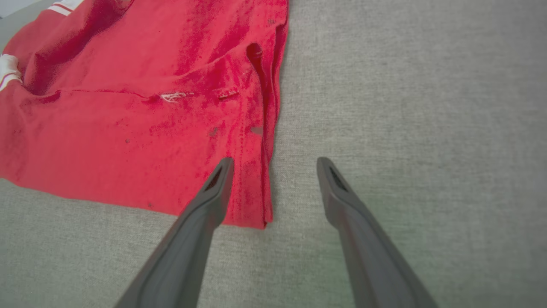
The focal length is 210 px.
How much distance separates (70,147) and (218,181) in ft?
0.560

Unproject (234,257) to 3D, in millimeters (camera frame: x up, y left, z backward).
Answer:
(-65, 23, -126)

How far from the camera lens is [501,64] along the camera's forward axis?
0.128 metres

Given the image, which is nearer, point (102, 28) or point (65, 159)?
point (65, 159)

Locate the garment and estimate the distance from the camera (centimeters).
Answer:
(128, 128), 16.5 centimeters

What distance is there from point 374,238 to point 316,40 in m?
0.148

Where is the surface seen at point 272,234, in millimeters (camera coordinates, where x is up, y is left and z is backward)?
(-50, 0, -125)

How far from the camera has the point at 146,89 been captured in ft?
0.545

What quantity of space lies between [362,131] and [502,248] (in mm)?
94

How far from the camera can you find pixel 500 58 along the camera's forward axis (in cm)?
12.9

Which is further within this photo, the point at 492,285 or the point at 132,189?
the point at 132,189

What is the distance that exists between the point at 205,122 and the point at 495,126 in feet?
0.601

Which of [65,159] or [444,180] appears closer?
[444,180]

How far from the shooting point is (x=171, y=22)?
19.8 centimetres

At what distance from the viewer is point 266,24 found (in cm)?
16.7

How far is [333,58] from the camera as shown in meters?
0.152

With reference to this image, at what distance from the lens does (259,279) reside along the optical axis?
0.396ft

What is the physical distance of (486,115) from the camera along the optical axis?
12.0 cm
